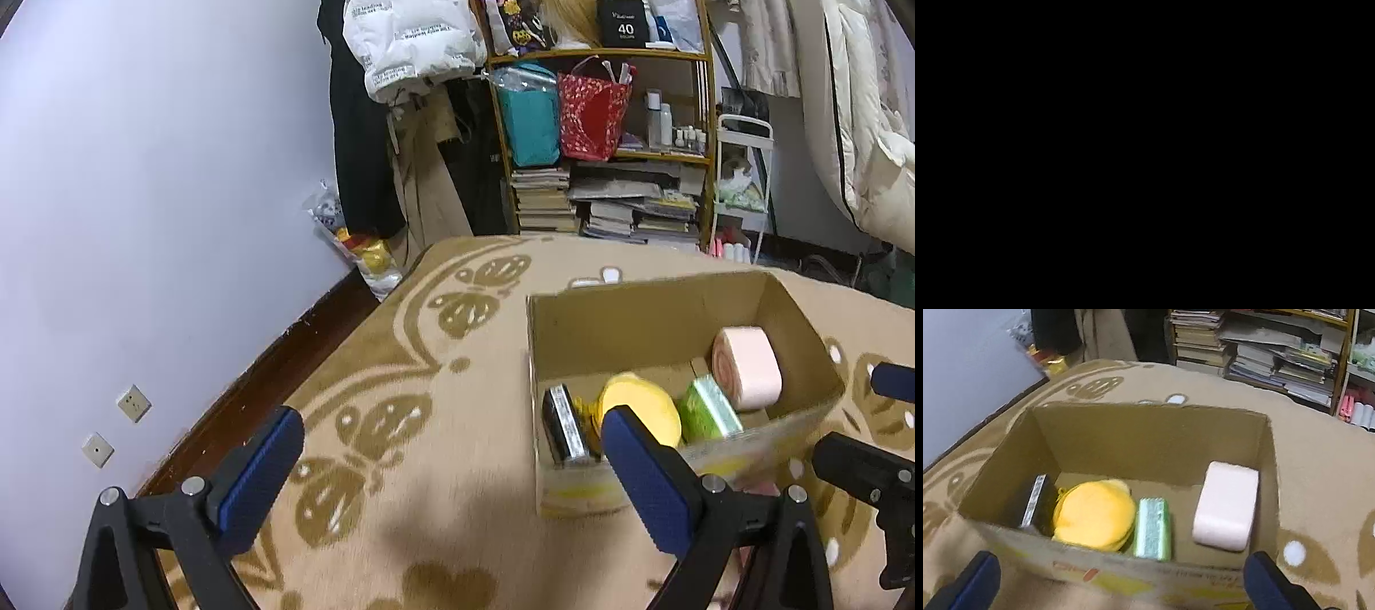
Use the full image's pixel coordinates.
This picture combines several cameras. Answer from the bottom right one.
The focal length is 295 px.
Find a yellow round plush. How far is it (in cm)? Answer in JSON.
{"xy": [1095, 513], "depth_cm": 27.7}
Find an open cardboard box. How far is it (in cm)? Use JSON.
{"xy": [1142, 573], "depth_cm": 18.9}
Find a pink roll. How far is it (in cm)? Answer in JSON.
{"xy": [1226, 506], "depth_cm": 24.2}
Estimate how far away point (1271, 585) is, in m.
0.082
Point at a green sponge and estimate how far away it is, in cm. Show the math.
Position in the image: (1155, 527)
Endpoints: (1134, 528), (1172, 529)
Size in pixels = √((1172 − 1134)² + (529 − 528)²) = 38 px
Physical size ≈ 3.2 cm
Depth = focal length × physical size / size in pixels = 295 × 3.2 / 38 = 24.8 cm
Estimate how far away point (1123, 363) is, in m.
0.619
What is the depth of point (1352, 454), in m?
0.322
